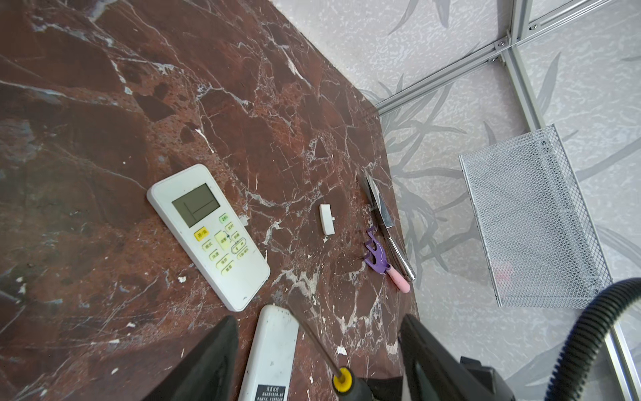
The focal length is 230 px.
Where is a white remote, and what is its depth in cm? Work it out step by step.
Position in the image: (188, 199)
Endpoints: (171, 175), (254, 294)
Size in the image = sqrt((254 - 171)**2 + (294 - 175)**2) = 145 px
Real size ~ 13.0 cm
Depth = focal length * real size / size in the image = 230 * 13.0 / 145 = 20.6 cm
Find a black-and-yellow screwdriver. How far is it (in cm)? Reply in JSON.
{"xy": [350, 387], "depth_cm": 16.0}
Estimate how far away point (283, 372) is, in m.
0.235
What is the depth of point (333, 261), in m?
0.375
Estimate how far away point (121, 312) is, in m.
0.160
